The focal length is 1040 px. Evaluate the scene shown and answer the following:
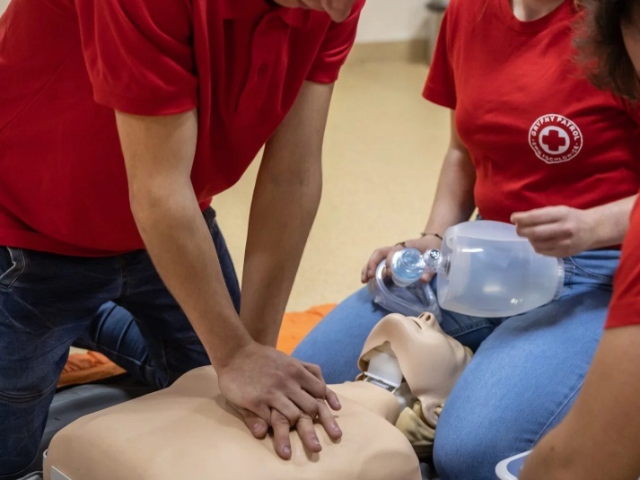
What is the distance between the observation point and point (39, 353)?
170 centimetres

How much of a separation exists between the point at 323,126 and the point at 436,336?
408mm

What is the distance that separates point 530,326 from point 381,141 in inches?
92.6

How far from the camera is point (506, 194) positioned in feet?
5.94

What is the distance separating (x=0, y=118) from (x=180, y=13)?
1.42ft

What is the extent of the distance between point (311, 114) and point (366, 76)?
368cm

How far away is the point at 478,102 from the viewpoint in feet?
6.00

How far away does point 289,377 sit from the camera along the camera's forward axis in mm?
1447

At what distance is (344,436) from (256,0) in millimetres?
602

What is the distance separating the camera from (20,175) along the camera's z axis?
1596mm

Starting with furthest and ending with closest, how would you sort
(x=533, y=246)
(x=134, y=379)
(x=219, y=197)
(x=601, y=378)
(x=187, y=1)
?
(x=219, y=197) > (x=134, y=379) > (x=533, y=246) > (x=187, y=1) > (x=601, y=378)

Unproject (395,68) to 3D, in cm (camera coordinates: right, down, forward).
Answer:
(40, -91, 547)

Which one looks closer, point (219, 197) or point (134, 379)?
point (134, 379)

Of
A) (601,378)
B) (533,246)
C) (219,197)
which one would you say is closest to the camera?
(601,378)

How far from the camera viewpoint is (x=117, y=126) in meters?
1.42

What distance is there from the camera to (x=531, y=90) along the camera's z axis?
176 cm

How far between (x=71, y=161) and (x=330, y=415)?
1.71ft

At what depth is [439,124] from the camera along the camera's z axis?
170 inches

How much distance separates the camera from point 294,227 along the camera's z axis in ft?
5.54

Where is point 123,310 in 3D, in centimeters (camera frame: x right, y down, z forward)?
(-38, 14, 204)

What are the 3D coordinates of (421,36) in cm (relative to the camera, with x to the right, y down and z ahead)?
(56, -112, 562)

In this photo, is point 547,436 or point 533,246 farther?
point 533,246

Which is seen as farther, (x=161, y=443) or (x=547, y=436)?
(x=161, y=443)
